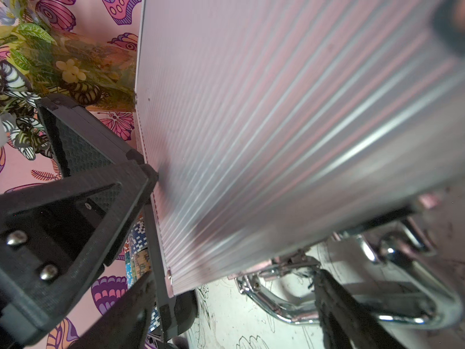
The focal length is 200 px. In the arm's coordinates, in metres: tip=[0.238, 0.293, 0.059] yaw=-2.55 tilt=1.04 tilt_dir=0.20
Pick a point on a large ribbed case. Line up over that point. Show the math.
Large ribbed case: pixel (257, 158)
Going straight down, the gripper lands at: (303, 253)
Error right in the image ~ 0.024 m (measured in the arm's xy plane; from this camera angle, the point appears left of the landing spot)
Error up in the image ~ 0.059 m
Image right, in the arm's axes = (cos(yaw), sin(yaw)) = (cos(-2.55), sin(-2.55)) = (-0.830, -0.558)
Image up, in the arm's axes = (-sin(yaw), cos(yaw)) = (0.558, -0.830)
Move = error right * image right + error up * image up = 0.024 * (-0.830, -0.558) + 0.059 * (0.558, -0.830) = (0.013, -0.062) m
New position = tip + move = (0.238, 0.293) + (0.013, -0.062) = (0.251, 0.231) m
Length of the move = sqrt(0.013**2 + (-0.062)**2) = 0.063 m
Lined up before the move (within 0.02 m)? 0.063 >= 0.02, so no
